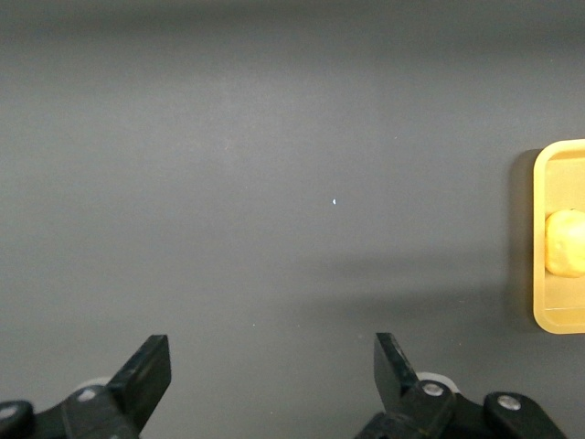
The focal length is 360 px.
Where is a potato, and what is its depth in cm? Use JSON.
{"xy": [567, 241], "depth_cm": 46.1}
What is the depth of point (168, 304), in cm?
53.5
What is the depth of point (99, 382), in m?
0.56
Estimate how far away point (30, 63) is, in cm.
49.9
